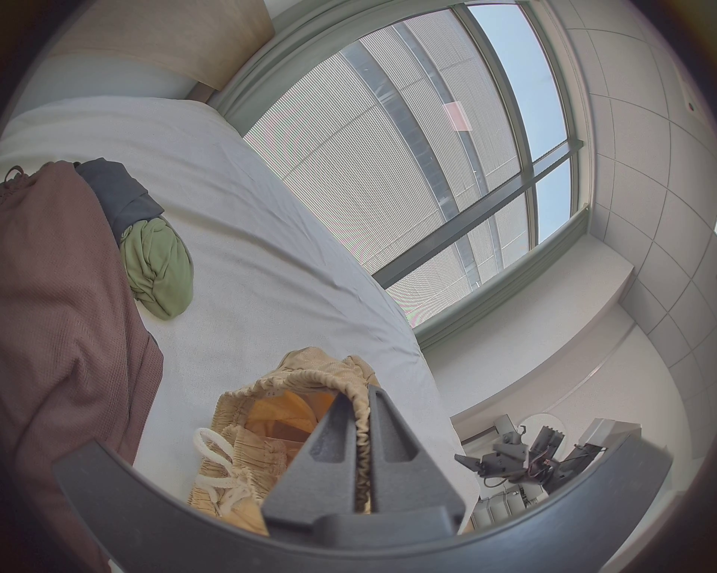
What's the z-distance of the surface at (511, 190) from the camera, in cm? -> Looks like 121.3 cm.
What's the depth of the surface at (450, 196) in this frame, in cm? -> About 130.1 cm.
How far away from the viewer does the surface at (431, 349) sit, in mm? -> 2022 mm from the camera.
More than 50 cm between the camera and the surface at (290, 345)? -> No.
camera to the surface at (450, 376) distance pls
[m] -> Its depth is about 1.769 m.
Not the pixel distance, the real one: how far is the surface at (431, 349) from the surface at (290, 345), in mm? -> 2020 mm or so.
